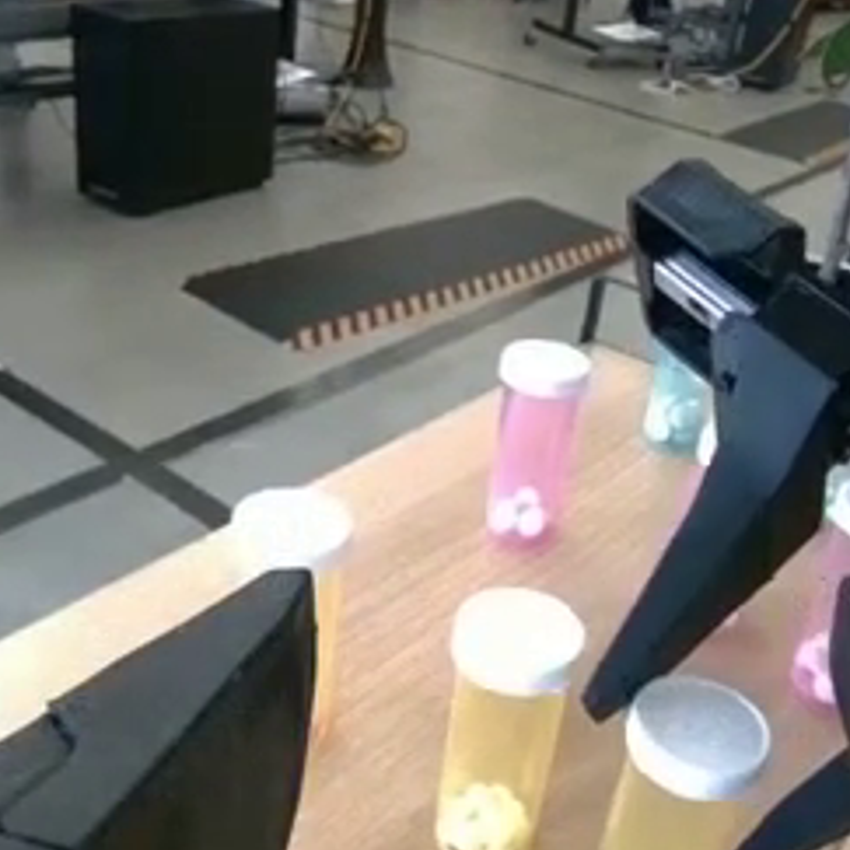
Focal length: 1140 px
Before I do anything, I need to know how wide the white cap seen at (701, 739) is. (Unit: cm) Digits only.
2.6
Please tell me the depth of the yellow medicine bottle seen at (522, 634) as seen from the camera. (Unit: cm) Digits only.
22.7
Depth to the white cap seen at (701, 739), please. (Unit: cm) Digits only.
20.9
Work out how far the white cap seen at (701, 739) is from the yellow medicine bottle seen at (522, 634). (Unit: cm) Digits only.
4.1
